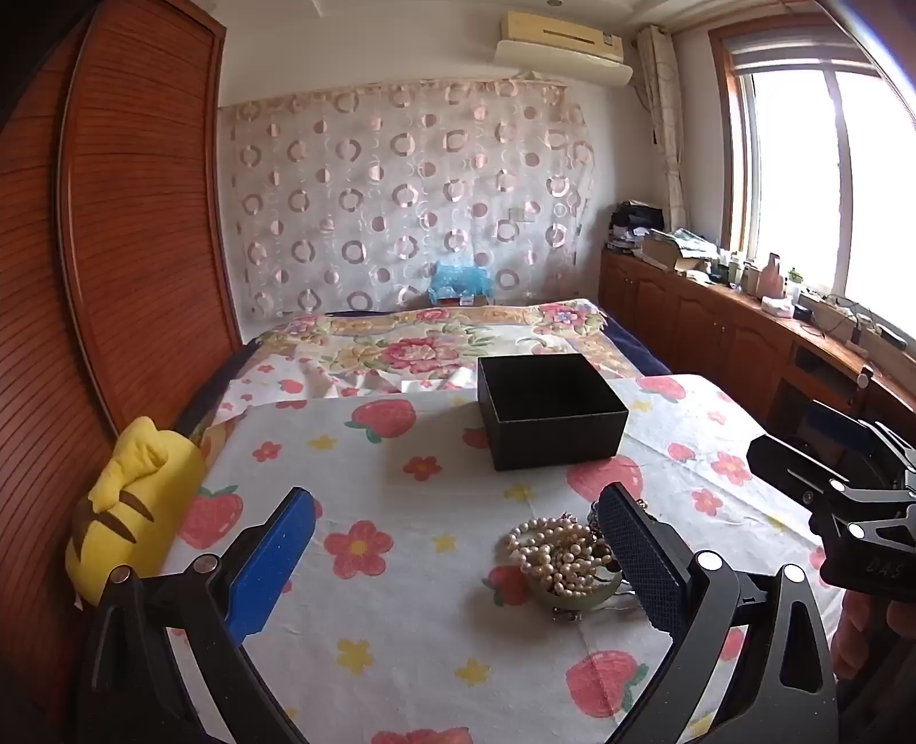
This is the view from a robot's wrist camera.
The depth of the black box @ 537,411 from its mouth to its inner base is 5.3cm.
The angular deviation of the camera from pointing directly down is 62 deg.
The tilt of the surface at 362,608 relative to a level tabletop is 0 deg.
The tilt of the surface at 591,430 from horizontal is 90 deg.
